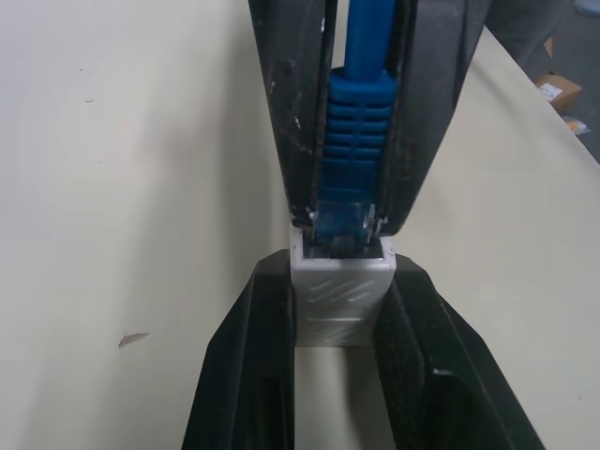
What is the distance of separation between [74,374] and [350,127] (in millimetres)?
88

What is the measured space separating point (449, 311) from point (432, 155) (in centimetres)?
2.9

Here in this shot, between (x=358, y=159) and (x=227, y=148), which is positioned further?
(x=227, y=148)

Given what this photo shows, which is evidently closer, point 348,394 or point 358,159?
point 358,159

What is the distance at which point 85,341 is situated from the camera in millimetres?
94

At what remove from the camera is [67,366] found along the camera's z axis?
91 millimetres

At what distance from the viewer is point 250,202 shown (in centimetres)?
12.7

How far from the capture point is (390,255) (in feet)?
0.240

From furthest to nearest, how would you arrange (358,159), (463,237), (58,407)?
(463,237) → (58,407) → (358,159)

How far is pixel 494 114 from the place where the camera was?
173 millimetres

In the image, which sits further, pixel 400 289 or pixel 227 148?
pixel 227 148

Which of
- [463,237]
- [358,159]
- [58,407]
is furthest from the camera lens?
[463,237]

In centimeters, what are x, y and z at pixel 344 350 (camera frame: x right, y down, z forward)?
(1.1, 3.1, 9.3)

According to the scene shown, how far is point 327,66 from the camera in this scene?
0.182ft

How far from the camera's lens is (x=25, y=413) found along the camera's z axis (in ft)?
0.277

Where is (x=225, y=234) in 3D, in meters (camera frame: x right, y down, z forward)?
(-0.024, 0.003, 0.118)

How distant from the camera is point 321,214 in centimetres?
6.8

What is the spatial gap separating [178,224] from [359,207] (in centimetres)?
7.3

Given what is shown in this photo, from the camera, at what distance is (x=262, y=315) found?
66 millimetres

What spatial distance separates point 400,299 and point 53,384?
0.084 meters

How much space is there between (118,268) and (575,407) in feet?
0.419

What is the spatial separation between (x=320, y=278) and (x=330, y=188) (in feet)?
0.062

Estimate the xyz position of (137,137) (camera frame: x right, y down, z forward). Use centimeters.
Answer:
(-6.5, -3.6, 14.6)
